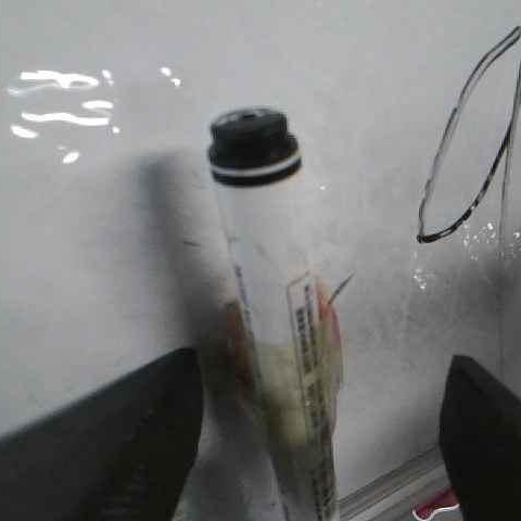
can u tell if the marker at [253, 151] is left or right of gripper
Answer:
left
